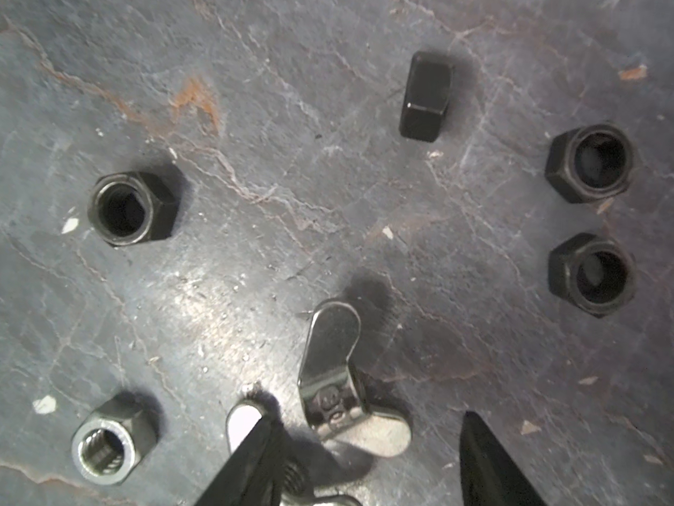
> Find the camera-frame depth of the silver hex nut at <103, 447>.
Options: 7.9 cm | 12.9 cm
12.9 cm
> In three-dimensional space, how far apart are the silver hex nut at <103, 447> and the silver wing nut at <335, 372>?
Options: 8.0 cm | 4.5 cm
8.0 cm
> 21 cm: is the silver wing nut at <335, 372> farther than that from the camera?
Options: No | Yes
No
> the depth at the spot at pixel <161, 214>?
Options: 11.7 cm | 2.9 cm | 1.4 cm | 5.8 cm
11.7 cm
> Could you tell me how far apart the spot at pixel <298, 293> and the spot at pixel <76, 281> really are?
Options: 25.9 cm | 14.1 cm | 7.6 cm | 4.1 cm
7.6 cm
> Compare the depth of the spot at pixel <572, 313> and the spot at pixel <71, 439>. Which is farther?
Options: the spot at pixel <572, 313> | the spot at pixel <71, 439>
the spot at pixel <71, 439>
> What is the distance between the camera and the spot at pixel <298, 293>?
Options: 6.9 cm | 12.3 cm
12.3 cm
